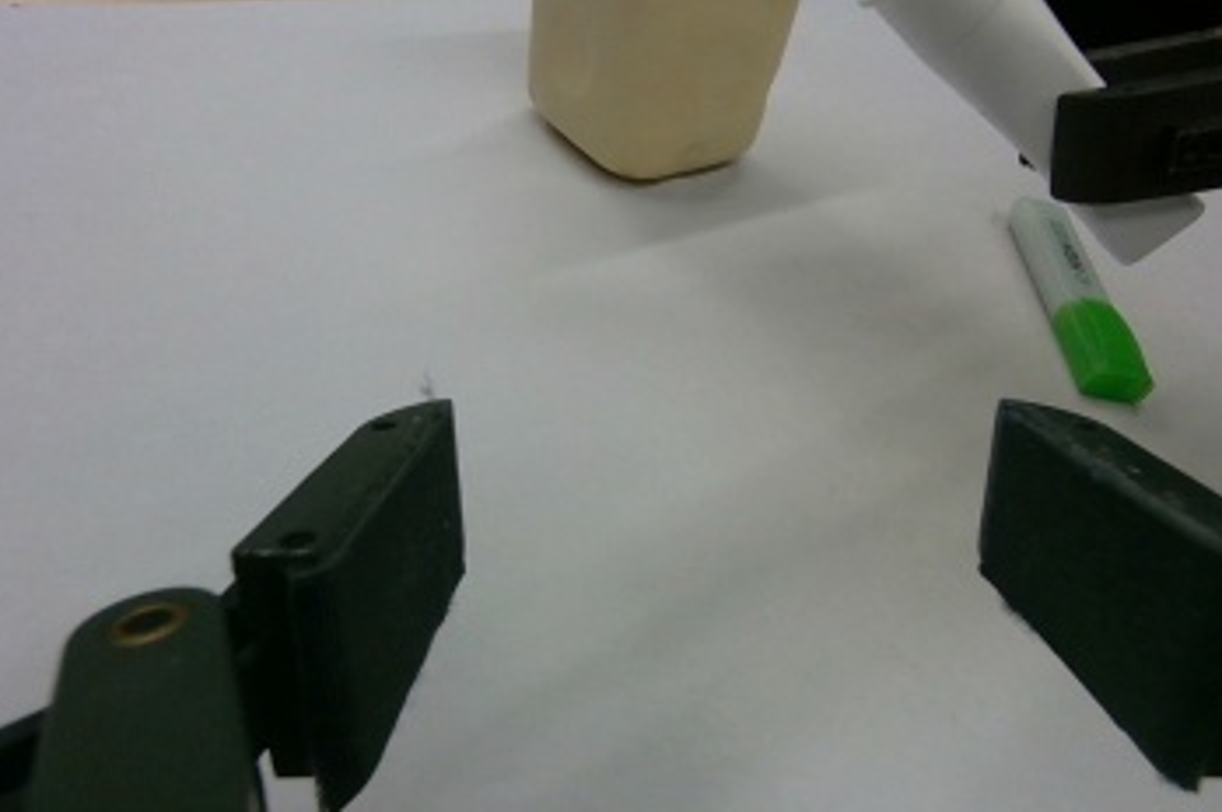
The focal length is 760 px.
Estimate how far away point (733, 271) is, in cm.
28.6
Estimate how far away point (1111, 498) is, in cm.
7.8
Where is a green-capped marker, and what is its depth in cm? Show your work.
Location: (1097, 341)
Edge pixels: (1049, 312), (1101, 291)
Apparent size = √((1101 - 1049)² + (312 - 291)²) = 56 px
Actual size ≈ 2.2 cm
Depth = focal length × actual size / apparent size = 760 × 2.2 / 56 = 29.9 cm
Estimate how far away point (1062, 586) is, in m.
0.086
